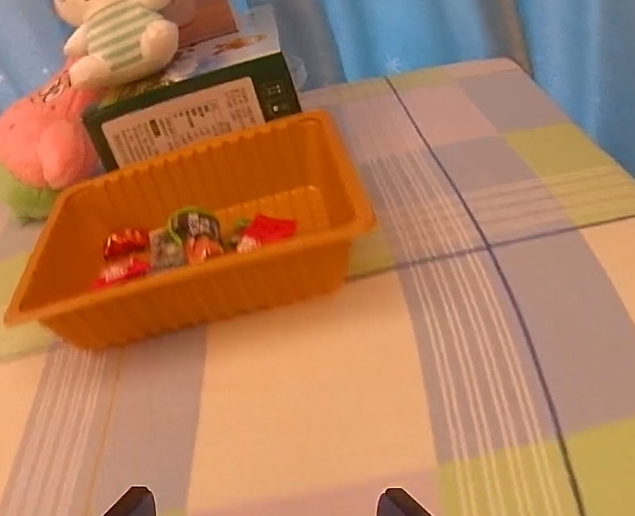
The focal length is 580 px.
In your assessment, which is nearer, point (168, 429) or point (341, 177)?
point (168, 429)

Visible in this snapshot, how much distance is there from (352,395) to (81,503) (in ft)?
0.623

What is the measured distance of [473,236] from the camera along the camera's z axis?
45.9cm

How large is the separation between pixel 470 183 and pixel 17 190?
0.497m

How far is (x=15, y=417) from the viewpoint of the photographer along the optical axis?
1.352 ft

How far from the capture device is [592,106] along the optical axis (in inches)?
33.48

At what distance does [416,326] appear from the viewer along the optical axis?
0.397 meters

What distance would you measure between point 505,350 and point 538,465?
8.8cm

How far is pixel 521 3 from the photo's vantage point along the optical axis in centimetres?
70.7

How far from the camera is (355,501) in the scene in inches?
11.93

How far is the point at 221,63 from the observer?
54.4 centimetres

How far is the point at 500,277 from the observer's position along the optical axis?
417mm

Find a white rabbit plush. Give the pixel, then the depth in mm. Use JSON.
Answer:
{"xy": [110, 17], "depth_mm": 523}

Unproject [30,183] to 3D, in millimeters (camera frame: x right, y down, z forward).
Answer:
(-324, -95, 621)

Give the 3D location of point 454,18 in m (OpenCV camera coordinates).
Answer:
(0.200, -0.350, 0.794)

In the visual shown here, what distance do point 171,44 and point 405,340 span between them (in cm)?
35.2

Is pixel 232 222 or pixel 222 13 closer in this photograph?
pixel 232 222

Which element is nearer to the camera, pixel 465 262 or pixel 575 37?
pixel 465 262

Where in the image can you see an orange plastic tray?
(332, 183)

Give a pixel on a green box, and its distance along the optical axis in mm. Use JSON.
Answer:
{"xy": [201, 124], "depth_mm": 558}
